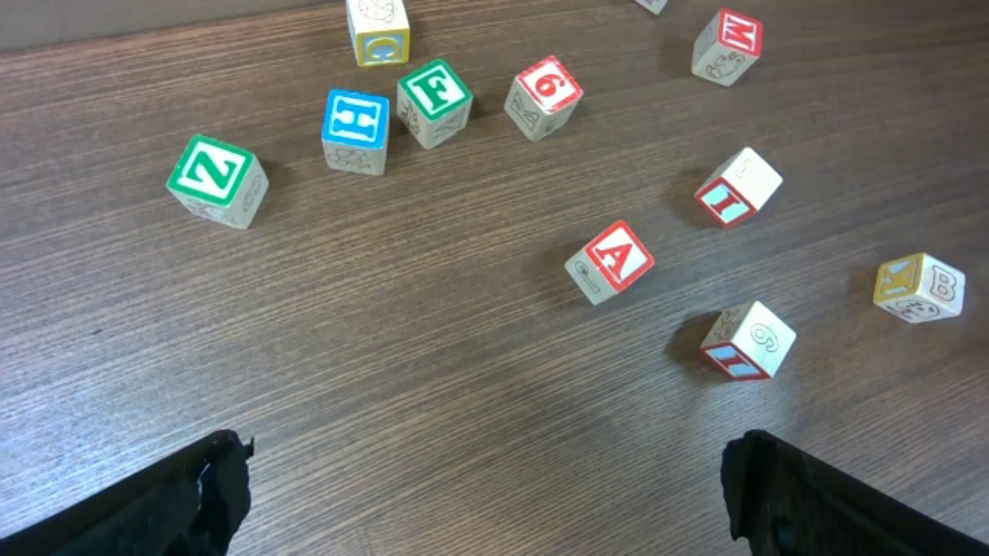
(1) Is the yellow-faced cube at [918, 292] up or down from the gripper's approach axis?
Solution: Shift down.
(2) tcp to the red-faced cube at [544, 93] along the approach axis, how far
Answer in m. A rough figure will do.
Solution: About 0.22 meters, forward only.
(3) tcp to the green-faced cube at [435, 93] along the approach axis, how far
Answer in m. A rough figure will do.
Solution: About 0.20 meters, forward only.
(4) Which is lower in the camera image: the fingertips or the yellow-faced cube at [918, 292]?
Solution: In the camera image, the fingertips appear lower than the yellow-faced cube at [918, 292].
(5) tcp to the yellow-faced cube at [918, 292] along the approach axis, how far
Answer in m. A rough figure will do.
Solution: About 0.19 meters, forward only.
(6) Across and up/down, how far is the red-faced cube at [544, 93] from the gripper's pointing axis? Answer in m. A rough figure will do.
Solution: Move the gripper 0.03 meters right and 0.04 meters up.
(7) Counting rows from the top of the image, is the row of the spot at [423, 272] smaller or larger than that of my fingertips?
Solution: The row number is smaller for the spot at [423, 272].
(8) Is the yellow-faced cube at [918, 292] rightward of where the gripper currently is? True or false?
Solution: True
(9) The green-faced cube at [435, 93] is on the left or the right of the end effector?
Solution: Left, I think.
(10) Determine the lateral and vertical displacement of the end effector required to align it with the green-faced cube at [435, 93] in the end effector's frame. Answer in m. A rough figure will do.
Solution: Go 0.03 meters left and 0.04 meters up.
